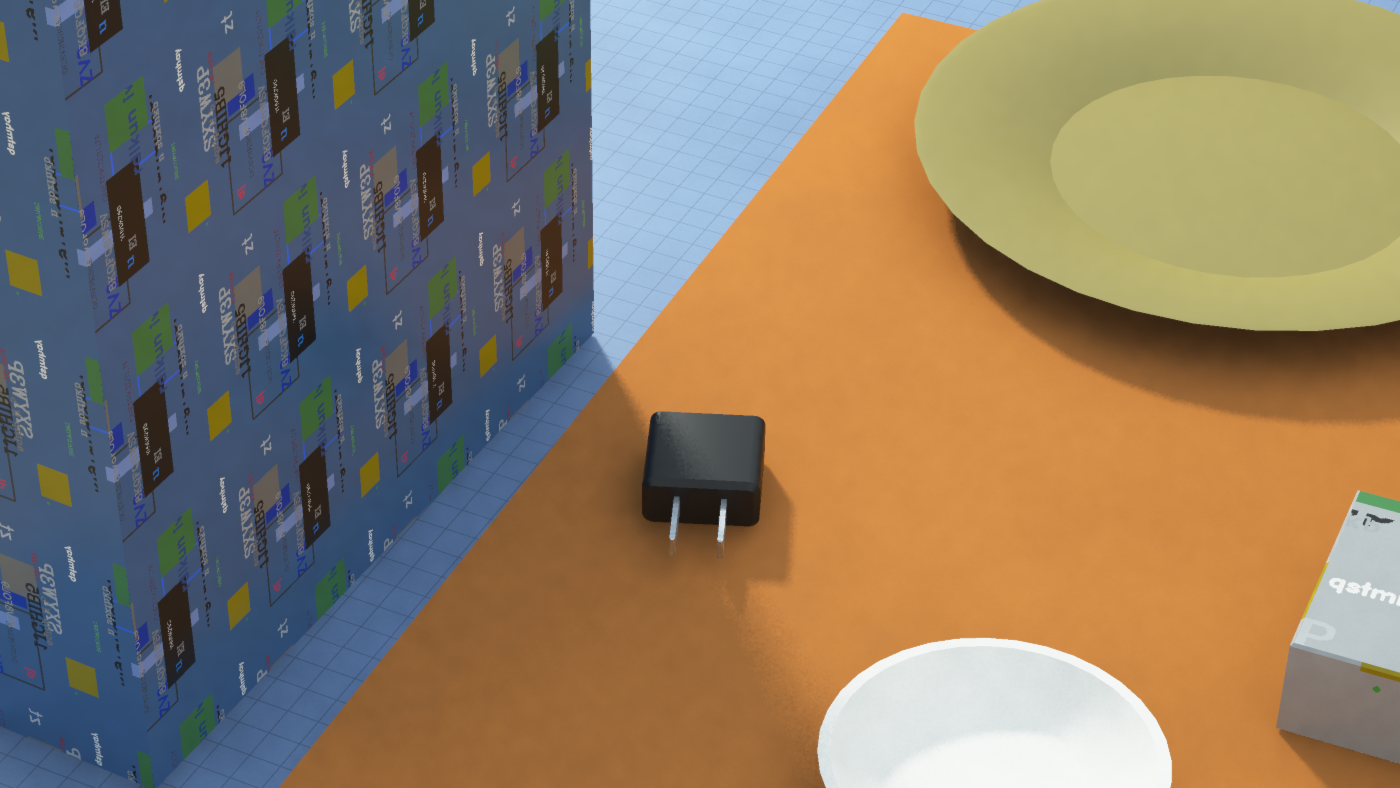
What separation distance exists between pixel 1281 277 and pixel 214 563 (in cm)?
35.0

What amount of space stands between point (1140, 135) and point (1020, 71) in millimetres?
46

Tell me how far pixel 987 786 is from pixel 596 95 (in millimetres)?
339

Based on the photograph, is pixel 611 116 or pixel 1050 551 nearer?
pixel 1050 551

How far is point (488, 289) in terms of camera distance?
0.854m

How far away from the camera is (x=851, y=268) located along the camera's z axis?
3.126 ft

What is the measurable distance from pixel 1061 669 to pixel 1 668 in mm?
262

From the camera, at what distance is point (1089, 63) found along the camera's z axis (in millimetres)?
1032

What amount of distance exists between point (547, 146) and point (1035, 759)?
216 millimetres

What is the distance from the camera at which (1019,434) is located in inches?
35.00

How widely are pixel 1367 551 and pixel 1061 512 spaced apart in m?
0.092

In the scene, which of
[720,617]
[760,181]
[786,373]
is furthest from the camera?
[760,181]

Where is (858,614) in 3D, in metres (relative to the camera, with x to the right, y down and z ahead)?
(0.041, 0.058, 0.827)

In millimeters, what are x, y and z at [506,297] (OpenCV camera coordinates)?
(-53, -26, 865)

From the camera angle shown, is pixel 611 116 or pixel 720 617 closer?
pixel 720 617

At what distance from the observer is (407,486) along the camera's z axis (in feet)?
2.775

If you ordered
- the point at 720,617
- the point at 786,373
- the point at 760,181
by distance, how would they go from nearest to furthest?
the point at 720,617, the point at 786,373, the point at 760,181

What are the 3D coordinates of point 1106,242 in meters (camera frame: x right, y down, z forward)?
(0.123, -0.046, 0.956)

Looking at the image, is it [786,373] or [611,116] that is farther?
[611,116]

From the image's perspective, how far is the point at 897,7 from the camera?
3.535 feet

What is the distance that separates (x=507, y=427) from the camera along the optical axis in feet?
2.919

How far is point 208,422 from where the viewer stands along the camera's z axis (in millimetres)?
743

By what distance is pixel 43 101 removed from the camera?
65.6 centimetres
